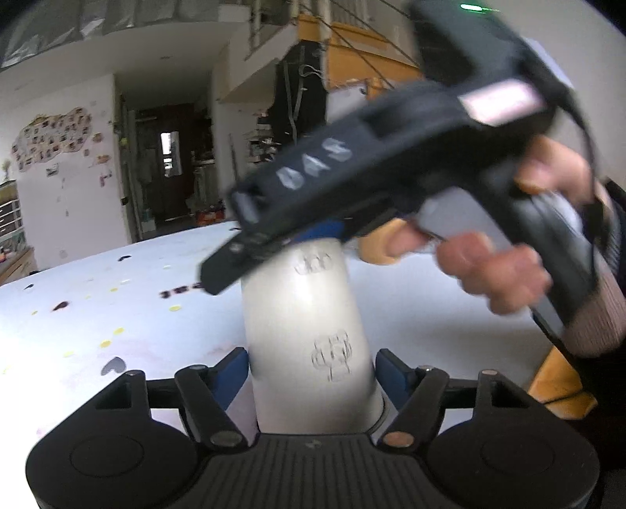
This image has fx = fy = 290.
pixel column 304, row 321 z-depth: 11.7 cm.
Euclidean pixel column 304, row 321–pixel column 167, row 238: 58.9 cm.
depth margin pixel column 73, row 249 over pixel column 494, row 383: 197.8 cm.
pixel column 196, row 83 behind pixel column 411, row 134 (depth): 263.4 cm.
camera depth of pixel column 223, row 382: 11.0 cm.
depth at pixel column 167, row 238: 59.5 cm.
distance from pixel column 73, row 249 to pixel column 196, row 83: 234.6 cm.
